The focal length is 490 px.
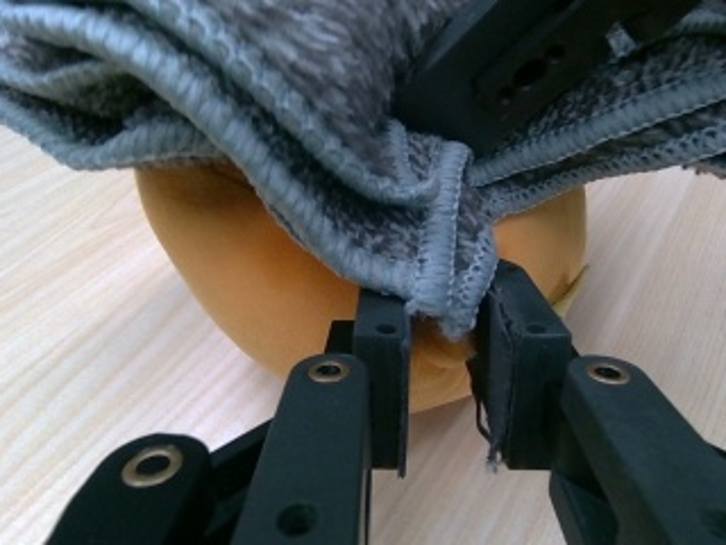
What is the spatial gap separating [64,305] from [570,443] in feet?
0.761

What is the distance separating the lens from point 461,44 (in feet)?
0.278

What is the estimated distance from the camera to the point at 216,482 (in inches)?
2.39

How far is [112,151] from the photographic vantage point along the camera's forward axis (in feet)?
0.330

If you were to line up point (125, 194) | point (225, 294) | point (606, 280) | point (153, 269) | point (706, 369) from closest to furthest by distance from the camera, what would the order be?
point (225, 294), point (706, 369), point (606, 280), point (153, 269), point (125, 194)

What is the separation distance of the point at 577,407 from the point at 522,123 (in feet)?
0.197

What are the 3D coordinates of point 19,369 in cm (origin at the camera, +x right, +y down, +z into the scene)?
(-13.9, 3.9, 20.9)

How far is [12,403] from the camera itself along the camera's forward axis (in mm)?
198

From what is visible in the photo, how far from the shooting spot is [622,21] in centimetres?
7.8

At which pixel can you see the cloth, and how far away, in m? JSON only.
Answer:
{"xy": [314, 112], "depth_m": 0.085}

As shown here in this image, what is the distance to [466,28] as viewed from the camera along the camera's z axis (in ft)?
0.273

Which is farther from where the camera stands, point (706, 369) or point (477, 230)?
point (706, 369)

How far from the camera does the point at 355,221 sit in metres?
0.096

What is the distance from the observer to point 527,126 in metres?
0.100

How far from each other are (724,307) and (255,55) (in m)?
0.205

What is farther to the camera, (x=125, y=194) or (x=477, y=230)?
(x=125, y=194)

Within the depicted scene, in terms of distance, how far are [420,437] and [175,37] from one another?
140mm

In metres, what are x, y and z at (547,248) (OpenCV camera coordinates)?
(0.043, -0.006, 0.113)
